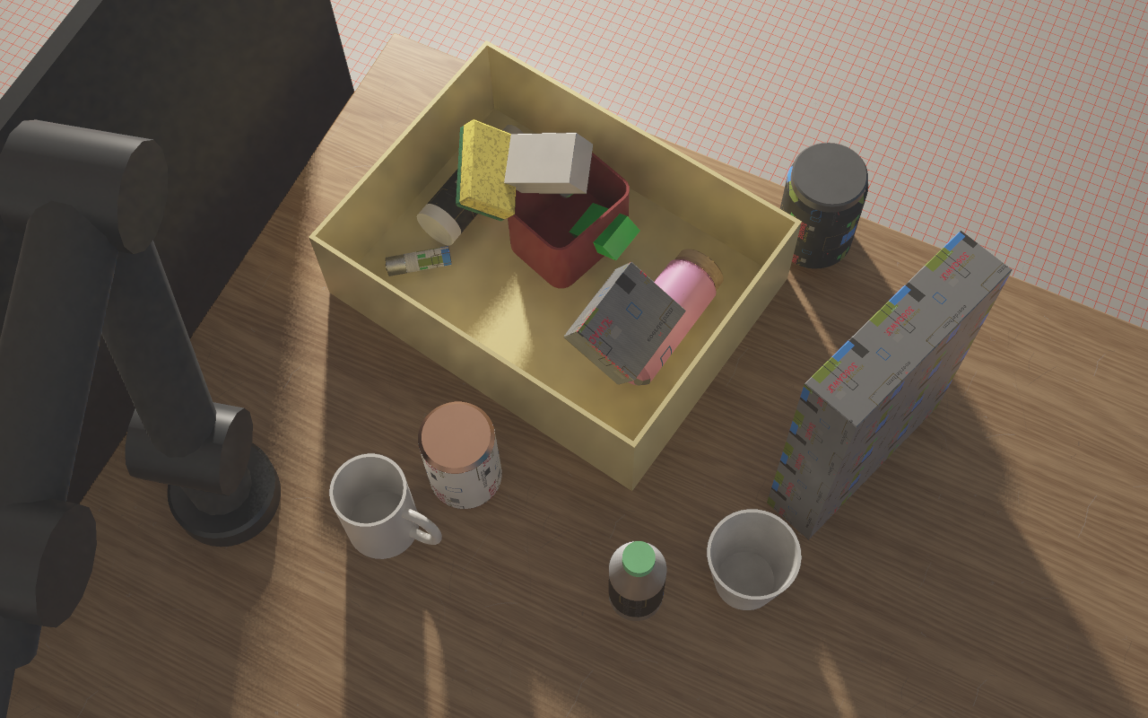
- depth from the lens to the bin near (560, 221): 1.56 m
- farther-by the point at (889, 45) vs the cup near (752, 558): 1.15 m
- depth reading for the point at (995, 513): 1.41 m
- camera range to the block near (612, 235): 1.48 m
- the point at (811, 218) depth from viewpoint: 1.44 m
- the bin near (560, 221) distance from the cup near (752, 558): 0.43 m
